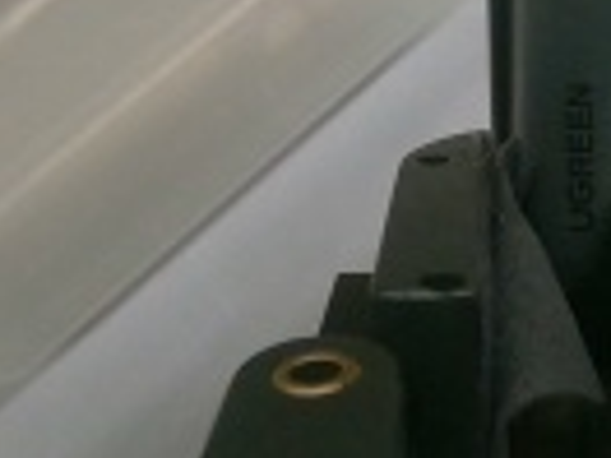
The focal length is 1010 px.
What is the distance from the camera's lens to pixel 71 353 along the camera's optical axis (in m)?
0.199

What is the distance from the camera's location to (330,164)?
209 mm

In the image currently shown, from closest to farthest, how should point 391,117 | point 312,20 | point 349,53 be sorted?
1. point 312,20
2. point 349,53
3. point 391,117

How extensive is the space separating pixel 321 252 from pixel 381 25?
0.045 meters

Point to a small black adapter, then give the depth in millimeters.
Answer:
(580, 108), 95 millimeters

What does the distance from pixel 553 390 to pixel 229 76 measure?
0.090m

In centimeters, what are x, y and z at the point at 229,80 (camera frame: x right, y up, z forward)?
(-1.1, 2.2, 15.8)

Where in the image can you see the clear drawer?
(16, 30)

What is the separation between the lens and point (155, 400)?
19.4cm

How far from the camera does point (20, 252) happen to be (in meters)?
0.153

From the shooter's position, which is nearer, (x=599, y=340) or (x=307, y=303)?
(x=599, y=340)

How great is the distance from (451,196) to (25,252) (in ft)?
0.269

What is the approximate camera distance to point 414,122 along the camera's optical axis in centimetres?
21.0

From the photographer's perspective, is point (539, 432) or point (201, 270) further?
point (201, 270)

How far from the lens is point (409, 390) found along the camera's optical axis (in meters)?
0.078

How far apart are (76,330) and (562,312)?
0.432 feet

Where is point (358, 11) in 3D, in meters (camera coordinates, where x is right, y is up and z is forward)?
(0.010, 0.037, 0.174)

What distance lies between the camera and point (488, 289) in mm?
78

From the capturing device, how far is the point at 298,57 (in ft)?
0.557
